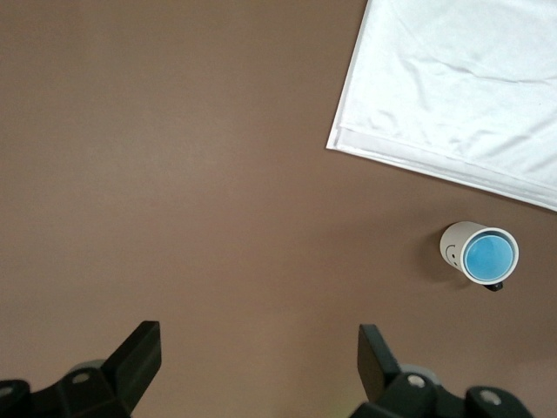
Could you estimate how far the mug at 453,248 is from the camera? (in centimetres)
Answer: 57.4 centimetres
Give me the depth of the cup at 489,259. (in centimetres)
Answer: 54.7 centimetres
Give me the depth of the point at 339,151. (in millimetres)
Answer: 601 millimetres
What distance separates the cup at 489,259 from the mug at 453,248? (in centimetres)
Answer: 5.5 centimetres
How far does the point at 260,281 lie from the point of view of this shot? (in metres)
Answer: 0.638 metres
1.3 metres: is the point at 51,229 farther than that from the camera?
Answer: No
